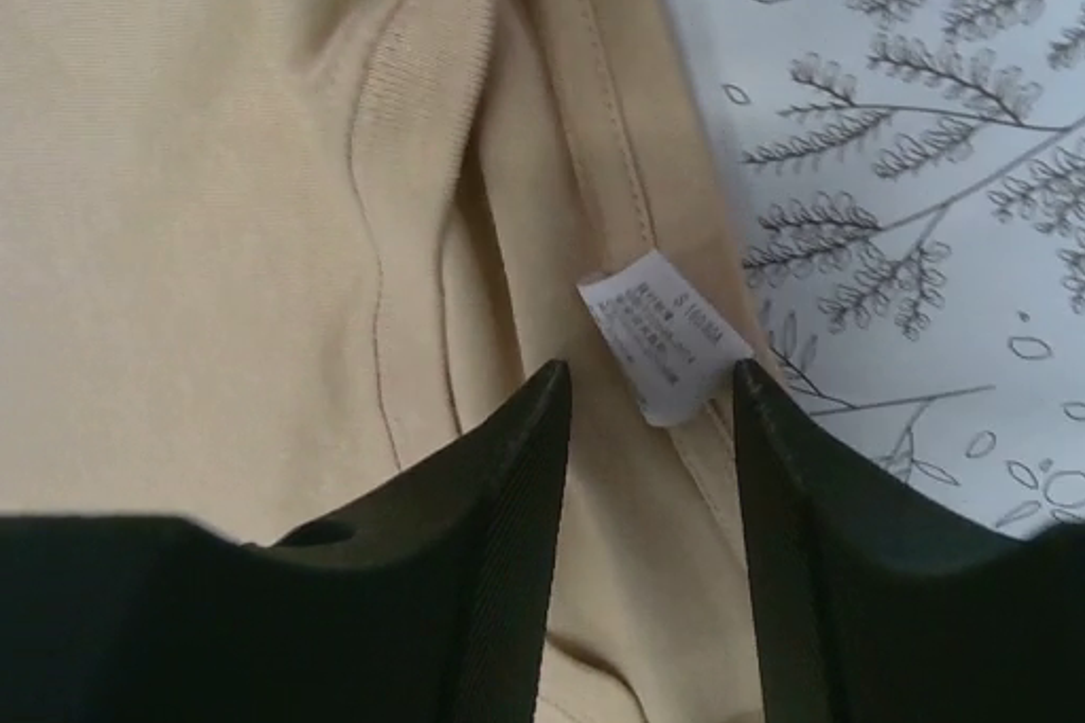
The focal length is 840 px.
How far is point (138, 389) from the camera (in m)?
0.191
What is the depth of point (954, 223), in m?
0.139
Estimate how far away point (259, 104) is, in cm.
16.0
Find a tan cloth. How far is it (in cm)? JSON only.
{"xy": [333, 94], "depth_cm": 12.7}
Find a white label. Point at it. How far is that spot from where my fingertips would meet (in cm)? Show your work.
Where the fingertips would meet: at (649, 379), depth ≈ 14.9 cm
White label: at (672, 346), depth ≈ 14.8 cm
Ahead = object depth - fingertip depth = 14.8 - 14.9 = -0.1 cm
Right of the fingertips ≈ 0.4 cm
Down from the fingertips ≈ -0.6 cm
Total distance = √(ahead² + right² + down²) = √((-0.1)² + 0.4² + (-0.6)²) = 0.7 cm
